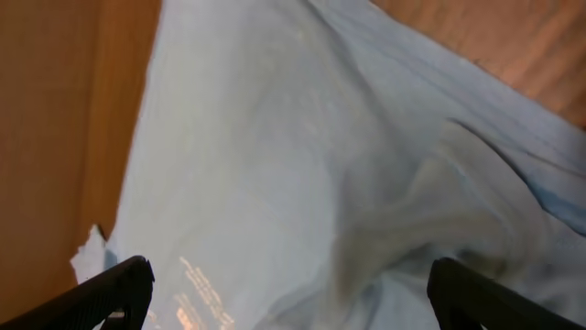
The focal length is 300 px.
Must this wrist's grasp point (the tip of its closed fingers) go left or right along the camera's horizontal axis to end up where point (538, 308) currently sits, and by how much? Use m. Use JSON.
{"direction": "right", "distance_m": 0.052}

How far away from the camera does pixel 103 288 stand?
71 millimetres

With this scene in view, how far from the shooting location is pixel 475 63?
11.9 cm

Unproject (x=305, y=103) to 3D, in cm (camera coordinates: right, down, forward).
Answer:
(0.9, -3.5, 17.4)

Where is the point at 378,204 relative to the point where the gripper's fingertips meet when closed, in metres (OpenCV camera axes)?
(0.046, -0.014, 0.058)

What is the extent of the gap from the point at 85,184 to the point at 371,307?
18.02 inches

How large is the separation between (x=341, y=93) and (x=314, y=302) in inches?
5.12

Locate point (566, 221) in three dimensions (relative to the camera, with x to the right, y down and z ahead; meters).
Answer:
(0.101, 0.021, 0.107)

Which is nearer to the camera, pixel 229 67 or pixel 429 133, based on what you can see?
pixel 429 133

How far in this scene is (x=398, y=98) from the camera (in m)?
0.140

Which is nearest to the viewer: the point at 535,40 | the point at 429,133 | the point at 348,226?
the point at 535,40

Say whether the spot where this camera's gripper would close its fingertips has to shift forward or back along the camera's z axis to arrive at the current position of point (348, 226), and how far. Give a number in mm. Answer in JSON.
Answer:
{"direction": "forward", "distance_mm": 71}

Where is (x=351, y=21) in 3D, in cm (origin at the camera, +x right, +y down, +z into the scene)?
(3.1, -7.2, 14.9)

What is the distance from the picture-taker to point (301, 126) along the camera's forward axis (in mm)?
178

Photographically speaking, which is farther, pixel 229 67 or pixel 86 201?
pixel 86 201

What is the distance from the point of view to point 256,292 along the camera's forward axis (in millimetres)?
224

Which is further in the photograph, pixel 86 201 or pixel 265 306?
pixel 86 201

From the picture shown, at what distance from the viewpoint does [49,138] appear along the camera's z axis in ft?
1.296

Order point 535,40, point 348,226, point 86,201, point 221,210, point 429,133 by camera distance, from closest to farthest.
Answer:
point 535,40, point 429,133, point 348,226, point 221,210, point 86,201

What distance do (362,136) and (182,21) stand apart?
0.182 m

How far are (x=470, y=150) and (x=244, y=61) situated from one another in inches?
5.76

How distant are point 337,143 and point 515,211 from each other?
0.277 ft

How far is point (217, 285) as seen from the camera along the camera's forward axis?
256 millimetres

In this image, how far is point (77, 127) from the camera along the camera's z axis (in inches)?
16.13

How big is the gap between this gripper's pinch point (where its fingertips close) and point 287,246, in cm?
10.5

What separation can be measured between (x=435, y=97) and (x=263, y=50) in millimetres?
109

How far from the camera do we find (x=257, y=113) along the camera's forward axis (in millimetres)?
199
